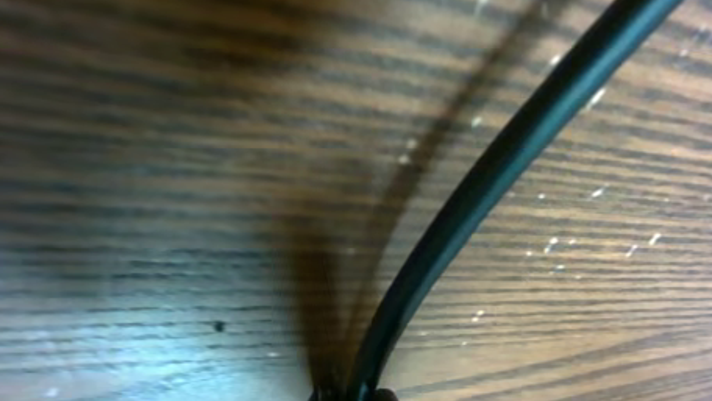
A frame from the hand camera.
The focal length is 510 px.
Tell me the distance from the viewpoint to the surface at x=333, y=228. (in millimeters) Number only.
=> 68
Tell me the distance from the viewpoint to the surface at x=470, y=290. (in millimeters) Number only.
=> 86
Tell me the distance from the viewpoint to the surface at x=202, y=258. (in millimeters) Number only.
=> 65
